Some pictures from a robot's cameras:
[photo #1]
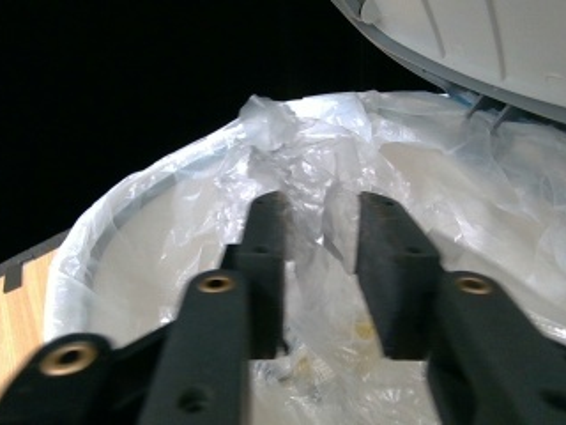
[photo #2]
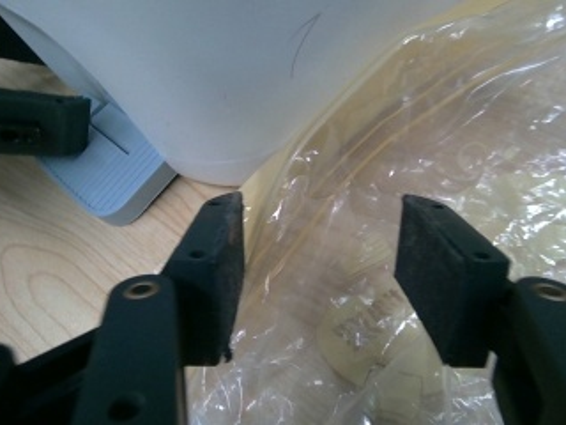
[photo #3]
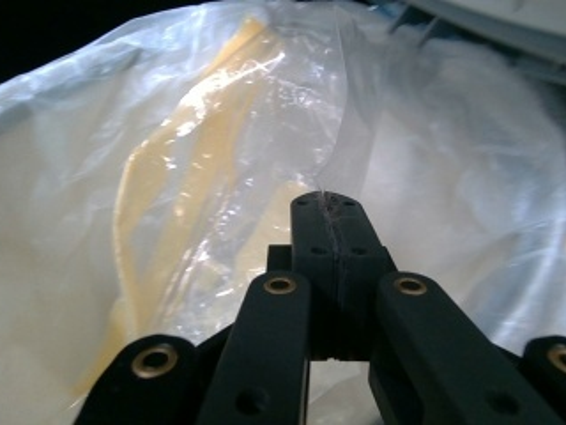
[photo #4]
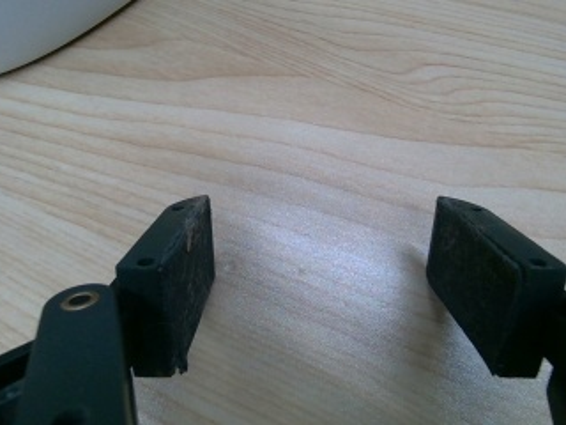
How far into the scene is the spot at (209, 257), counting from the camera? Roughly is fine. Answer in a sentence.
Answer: The camera is separated from the spot at (209, 257) by 0.10 m.
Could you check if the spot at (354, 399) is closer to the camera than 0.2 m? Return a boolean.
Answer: True
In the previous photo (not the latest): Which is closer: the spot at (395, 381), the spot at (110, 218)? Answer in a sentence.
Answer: Of the two, the spot at (395, 381) and the spot at (110, 218), the one nearest the camera is the spot at (395, 381).
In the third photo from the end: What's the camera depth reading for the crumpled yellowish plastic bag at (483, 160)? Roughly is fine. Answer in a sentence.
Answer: The z-distance from the camera to the crumpled yellowish plastic bag at (483, 160) is 0.13 m.
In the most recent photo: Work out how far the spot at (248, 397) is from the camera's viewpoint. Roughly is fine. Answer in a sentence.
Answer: The depth at the spot at (248, 397) is 0.09 m.
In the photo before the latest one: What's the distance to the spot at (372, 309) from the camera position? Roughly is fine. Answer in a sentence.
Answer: The spot at (372, 309) appears at a camera distance of 0.08 m.
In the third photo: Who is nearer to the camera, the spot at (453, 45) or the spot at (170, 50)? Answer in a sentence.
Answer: Comparing the spot at (453, 45) with the spot at (170, 50), the nearer to the camera is the spot at (453, 45).
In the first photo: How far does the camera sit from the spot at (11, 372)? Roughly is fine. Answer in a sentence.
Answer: Judging by eye, the spot at (11, 372) is 0.41 m from the camera.
